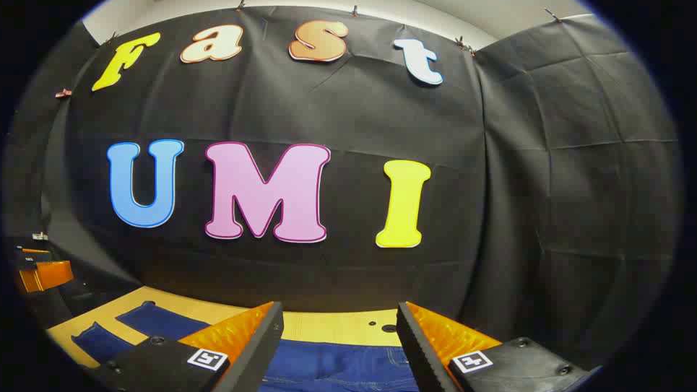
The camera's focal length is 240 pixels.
**Question:** Which is farther from the spot the photo was taken from, point (496, 285) or point (528, 276)?
**Answer:** point (496, 285)

**Question:** Give an estimate of the distance between point (528, 276) and point (496, 285). No need to be exact. Spell it out.
**Answer:** one hundred thirty-nine millimetres

**Question:** What's the depth to point (232, 264)? No need to be exact. Spell it out.
**Answer:** six hundred nine millimetres

**Question:** From the camera, how far is point (310, 238)? No need to be exact. Spell it out.
**Answer:** six hundred thirty-nine millimetres

**Question:** Need depth of point (236, 188) from the camera. No need to be exact. Spell it out.
**Answer:** five hundred ninety millimetres

